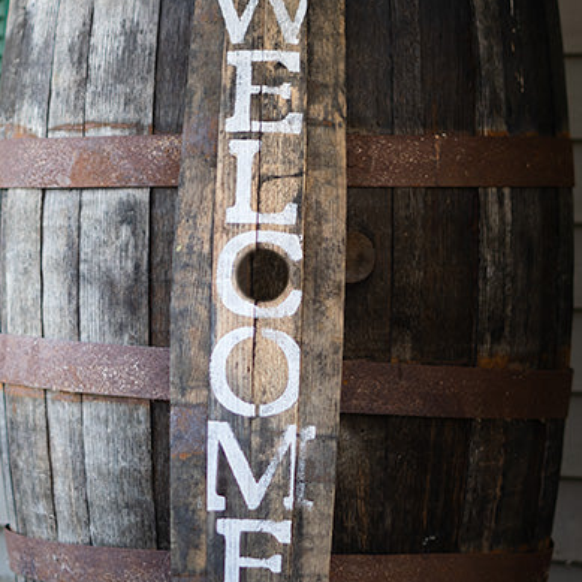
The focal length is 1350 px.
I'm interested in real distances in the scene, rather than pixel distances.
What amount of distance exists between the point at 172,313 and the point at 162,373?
13 cm

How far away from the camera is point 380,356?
2236 millimetres

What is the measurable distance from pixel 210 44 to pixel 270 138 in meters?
0.19

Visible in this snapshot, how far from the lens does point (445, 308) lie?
2262 mm

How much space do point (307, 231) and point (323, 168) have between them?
0.11m

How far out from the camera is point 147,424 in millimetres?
2254

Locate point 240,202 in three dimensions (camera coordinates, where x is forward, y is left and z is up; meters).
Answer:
(2.14, 0.08, 0.14)

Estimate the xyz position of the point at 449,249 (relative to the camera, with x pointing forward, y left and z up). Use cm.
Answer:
(226, -27, 7)

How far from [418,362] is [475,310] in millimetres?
137

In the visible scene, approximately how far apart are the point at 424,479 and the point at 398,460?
59mm

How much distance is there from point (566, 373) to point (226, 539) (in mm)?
743

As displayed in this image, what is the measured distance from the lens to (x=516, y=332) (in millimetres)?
2343

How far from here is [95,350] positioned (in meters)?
2.29

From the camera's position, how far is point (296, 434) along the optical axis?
2106mm

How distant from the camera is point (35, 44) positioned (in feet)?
7.91

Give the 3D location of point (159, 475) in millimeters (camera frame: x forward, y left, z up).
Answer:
(2257, 221, -308)

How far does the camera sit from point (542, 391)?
2393 mm

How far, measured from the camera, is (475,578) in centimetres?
233
